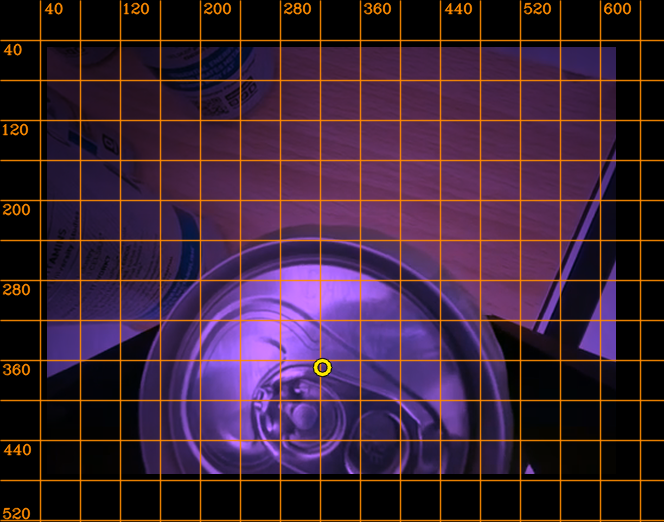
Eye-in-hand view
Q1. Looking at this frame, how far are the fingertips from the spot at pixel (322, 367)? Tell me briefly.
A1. My estimate: 0.042 meters.

